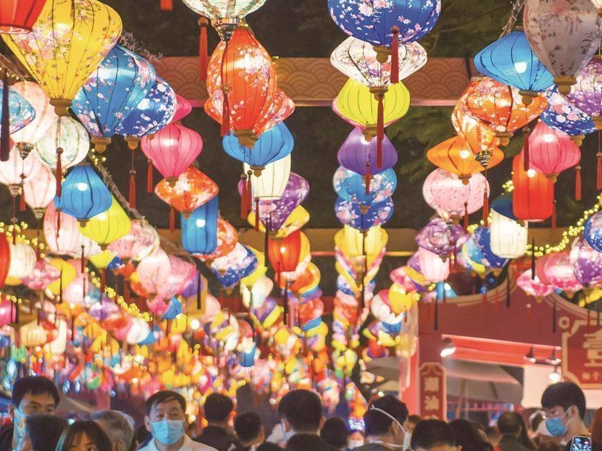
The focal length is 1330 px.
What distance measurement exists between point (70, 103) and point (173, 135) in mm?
2193

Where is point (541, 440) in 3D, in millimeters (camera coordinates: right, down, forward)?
(1801, 1611, 9847)

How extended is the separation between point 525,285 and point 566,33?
31.7 ft

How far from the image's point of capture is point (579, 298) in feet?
67.0

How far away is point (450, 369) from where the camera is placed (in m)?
25.8

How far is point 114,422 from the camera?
6.39 metres

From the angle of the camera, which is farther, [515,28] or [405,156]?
[405,156]

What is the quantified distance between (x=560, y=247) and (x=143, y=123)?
8.18 metres

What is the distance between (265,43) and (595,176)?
480cm

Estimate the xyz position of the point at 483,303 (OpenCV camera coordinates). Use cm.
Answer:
(246, 106, 1787)

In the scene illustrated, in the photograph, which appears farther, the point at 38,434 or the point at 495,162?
the point at 495,162

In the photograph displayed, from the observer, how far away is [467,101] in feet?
23.5

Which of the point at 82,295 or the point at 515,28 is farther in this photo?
the point at 82,295

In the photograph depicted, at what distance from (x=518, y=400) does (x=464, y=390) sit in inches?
85.5

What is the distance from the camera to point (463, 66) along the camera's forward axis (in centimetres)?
932

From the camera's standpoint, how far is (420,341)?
18.9 meters

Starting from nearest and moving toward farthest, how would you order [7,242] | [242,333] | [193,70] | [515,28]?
[515,28]
[193,70]
[7,242]
[242,333]

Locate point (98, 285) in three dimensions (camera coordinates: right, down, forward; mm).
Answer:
(-2695, 810, 17838)

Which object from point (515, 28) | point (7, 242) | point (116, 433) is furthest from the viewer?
point (7, 242)

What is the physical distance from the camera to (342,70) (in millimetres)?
6827

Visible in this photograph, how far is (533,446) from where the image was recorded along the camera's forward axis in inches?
352

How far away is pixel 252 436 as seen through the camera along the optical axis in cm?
871

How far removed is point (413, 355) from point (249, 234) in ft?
15.9
